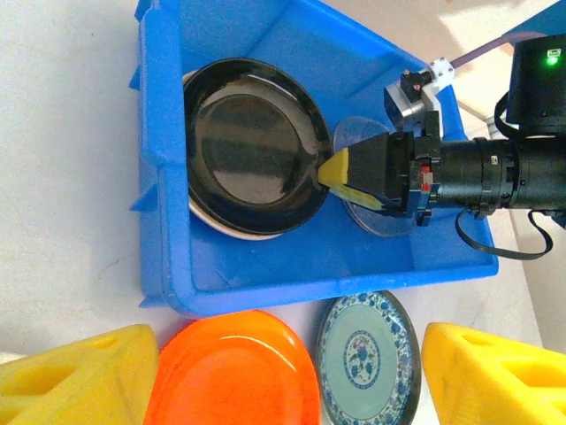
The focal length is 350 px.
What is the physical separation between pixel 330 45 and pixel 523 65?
0.529 feet

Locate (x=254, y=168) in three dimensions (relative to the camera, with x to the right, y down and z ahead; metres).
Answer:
(-0.025, -0.036, 0.294)

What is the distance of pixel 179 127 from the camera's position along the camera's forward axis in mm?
179

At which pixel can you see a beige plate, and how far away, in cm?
(221, 228), 25.0 cm

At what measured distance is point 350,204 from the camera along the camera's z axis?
361 millimetres

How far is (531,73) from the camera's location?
0.237 m

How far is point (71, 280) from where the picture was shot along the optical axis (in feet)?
0.702

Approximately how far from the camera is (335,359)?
0.320 meters

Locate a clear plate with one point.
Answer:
(358, 133)

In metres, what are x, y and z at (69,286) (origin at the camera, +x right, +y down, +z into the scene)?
(-0.132, 0.046, 0.212)

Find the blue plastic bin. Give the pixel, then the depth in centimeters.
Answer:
(292, 270), 31.7 centimeters

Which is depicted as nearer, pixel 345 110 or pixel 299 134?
pixel 299 134

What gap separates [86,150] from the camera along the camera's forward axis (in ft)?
0.784

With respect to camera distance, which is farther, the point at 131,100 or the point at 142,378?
the point at 131,100

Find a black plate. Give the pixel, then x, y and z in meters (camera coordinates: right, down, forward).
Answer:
[248, 142], at (-0.030, -0.059, 0.295)

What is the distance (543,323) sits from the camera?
673 mm

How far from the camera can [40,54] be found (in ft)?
0.776

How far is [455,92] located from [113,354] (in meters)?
0.751

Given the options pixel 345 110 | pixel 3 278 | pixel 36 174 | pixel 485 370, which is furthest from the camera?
pixel 345 110

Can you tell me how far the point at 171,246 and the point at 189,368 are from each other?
0.118 m

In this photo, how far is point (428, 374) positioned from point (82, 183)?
0.760ft
